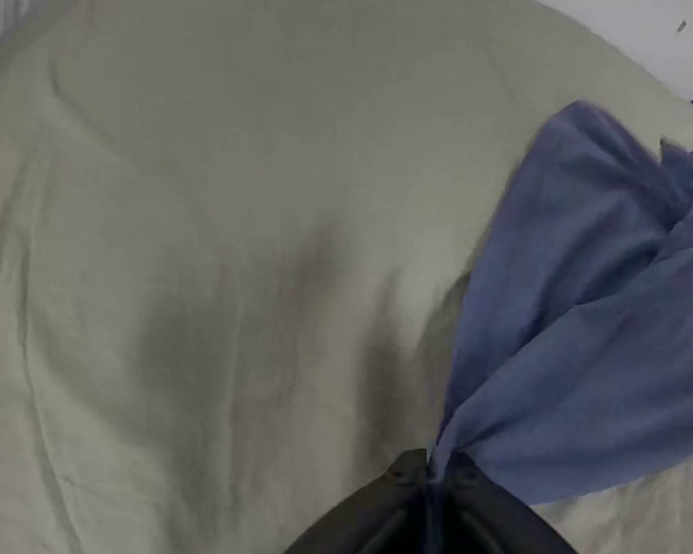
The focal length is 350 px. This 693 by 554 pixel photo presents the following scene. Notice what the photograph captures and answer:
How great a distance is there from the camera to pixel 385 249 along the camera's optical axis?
0.615ft

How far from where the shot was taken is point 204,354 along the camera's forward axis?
0.153 metres

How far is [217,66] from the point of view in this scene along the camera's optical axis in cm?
24.7

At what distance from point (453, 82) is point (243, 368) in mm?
286

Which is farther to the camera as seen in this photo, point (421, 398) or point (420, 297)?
point (420, 297)

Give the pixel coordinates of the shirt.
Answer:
(632, 296)

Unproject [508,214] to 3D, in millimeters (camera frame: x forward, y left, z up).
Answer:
(206, -101, 42)

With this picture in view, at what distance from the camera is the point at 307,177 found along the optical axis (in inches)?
7.97

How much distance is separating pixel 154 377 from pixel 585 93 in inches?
20.68

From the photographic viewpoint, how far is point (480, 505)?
0.069m

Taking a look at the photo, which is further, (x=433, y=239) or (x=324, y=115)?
(x=324, y=115)

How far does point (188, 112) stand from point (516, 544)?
0.279m

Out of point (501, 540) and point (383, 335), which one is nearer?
point (501, 540)

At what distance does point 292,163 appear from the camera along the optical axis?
20.6 centimetres

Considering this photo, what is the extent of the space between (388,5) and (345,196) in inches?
13.18

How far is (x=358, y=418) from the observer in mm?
148

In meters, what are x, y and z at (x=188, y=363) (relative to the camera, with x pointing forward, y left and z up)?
(0.150, 0.074, -0.037)

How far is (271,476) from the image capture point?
133 millimetres
